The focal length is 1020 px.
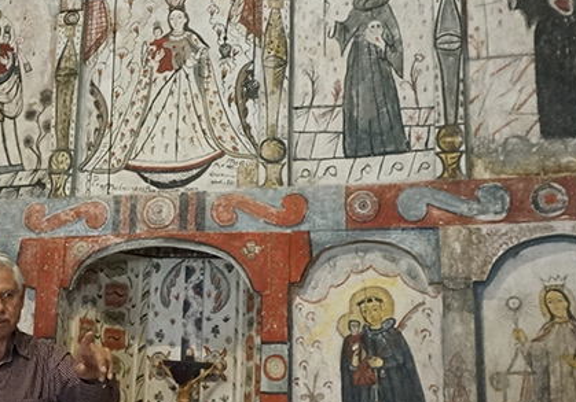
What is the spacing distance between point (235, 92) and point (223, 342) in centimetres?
157

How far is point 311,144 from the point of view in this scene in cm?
590

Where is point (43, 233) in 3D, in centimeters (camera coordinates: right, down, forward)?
(-146, 20, 600)

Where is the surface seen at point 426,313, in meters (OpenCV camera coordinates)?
(0.72, 0.59, 5.51)

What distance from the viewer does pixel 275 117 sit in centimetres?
594

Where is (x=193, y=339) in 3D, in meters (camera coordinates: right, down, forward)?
(-0.60, 0.88, 6.46)

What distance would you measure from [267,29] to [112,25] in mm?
1024

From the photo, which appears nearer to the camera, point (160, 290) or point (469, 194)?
point (469, 194)

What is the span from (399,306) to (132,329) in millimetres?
1871

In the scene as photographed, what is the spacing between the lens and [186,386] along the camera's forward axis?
20.5 ft

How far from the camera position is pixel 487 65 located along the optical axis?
19.1 feet

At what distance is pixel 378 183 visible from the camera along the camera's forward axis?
18.8ft

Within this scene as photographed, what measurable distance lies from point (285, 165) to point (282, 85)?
1.57 ft

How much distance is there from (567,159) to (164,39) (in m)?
2.43

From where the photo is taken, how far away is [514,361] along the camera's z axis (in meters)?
5.37

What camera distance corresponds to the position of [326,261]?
5.70 metres

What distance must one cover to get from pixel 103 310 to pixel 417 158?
85.3 inches

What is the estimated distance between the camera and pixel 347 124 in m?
5.88

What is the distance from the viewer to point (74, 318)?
606 centimetres
